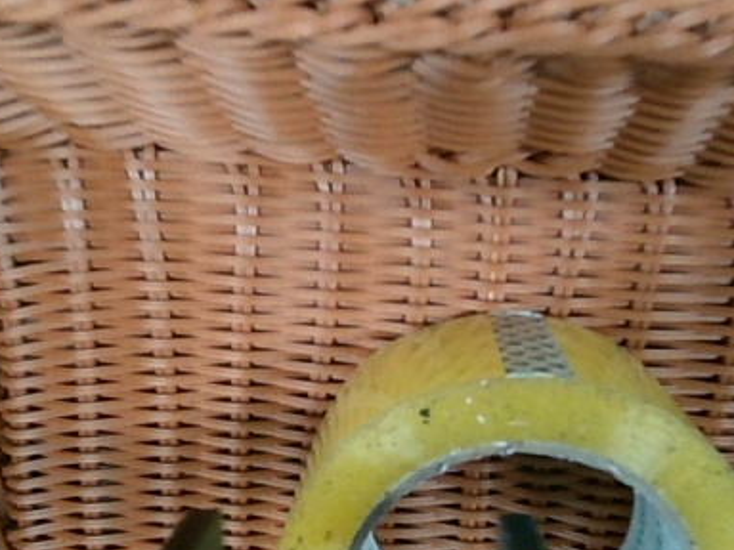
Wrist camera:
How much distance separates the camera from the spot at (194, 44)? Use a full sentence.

From the lens, the spot at (194, 44) is about 14.8 centimeters away.

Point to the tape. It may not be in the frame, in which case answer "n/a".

(448, 394)

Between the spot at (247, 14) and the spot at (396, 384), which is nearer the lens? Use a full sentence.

Of the spot at (396, 384) and the spot at (247, 14), the one in front from the camera's view is the spot at (247, 14).

